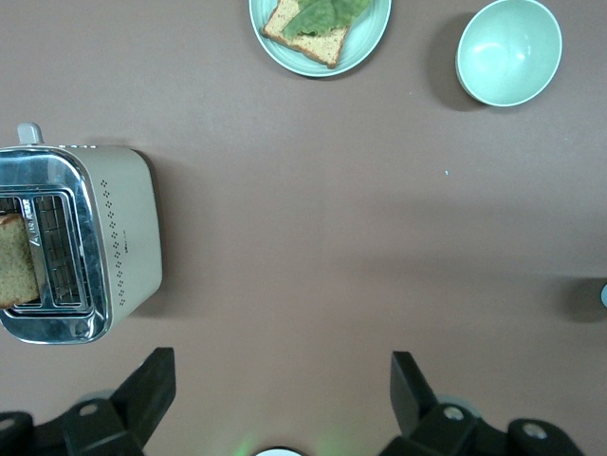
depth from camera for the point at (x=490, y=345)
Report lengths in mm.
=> 633
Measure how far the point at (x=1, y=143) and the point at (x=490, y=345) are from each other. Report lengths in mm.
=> 886
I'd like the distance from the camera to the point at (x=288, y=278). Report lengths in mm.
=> 624
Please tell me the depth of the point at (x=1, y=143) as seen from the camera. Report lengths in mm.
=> 595
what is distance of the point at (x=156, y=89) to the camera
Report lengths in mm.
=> 566
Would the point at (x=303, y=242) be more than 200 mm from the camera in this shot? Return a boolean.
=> true
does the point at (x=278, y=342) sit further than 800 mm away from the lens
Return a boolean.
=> false
